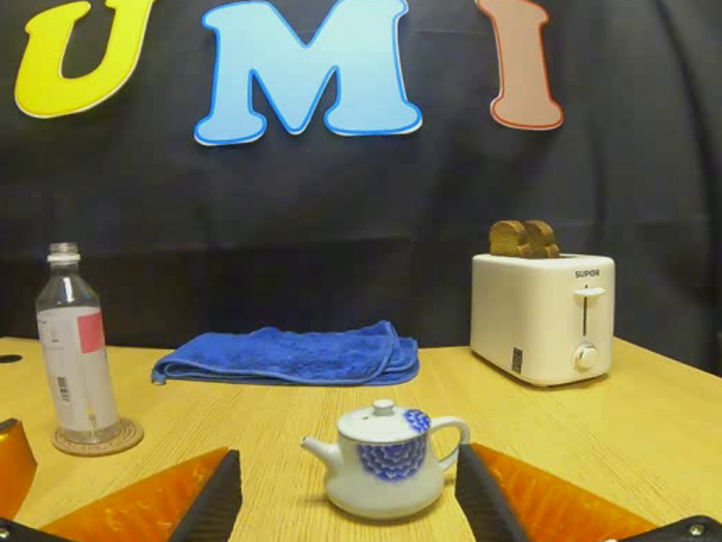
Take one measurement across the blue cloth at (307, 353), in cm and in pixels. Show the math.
Actual size ≈ 33.9 cm
Endpoints: (169, 353), (416, 353)
Apparent size = 416 - 169 = 247 px
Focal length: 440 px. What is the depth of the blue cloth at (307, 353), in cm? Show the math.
Distance from the camera = focal length * actual size / apparent size = 440 * 33.9 / 247 = 60.4 cm
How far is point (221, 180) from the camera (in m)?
0.656
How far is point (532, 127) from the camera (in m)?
0.682
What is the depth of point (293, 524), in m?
0.242
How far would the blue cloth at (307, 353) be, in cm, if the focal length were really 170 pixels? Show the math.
Distance from the camera = focal length * actual size / apparent size = 170 * 33.9 / 247 = 23.3 cm
